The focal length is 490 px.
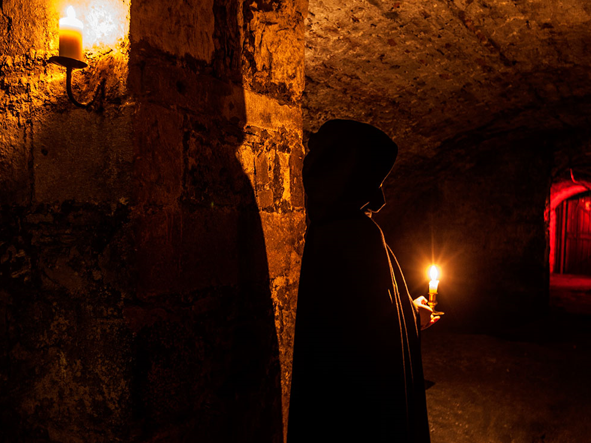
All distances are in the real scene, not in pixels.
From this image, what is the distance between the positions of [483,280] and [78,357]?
20.1 feet

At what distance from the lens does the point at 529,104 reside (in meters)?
4.92

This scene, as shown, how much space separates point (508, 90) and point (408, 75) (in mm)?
1158

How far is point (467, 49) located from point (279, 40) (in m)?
2.09

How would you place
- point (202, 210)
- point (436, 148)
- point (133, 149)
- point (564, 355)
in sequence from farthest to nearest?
1. point (436, 148)
2. point (564, 355)
3. point (202, 210)
4. point (133, 149)

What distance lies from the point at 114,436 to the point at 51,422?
0.26 metres

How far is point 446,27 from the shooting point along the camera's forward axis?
325 cm

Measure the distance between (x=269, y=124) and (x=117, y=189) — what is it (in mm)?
783

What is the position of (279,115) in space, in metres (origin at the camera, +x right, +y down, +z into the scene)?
(-0.07, -0.46, 2.10)

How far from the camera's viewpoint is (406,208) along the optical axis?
23.1ft

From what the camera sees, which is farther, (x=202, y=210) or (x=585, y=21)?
(x=585, y=21)

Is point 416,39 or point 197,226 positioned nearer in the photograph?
point 197,226

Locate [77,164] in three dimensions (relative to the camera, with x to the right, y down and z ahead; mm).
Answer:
(-667, -176, 1531)

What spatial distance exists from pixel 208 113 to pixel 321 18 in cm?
169

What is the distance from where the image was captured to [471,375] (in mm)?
4159

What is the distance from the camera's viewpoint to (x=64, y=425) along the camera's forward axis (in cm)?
156

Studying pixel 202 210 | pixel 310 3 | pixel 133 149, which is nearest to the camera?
pixel 133 149

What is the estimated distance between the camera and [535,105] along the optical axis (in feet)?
16.4

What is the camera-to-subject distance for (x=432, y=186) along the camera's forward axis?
688 cm

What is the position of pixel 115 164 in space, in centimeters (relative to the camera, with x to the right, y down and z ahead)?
(-53, -17, 146)

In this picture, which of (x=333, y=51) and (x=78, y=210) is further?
(x=333, y=51)

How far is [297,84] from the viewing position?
221 centimetres

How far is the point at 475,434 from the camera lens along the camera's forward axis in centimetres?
305
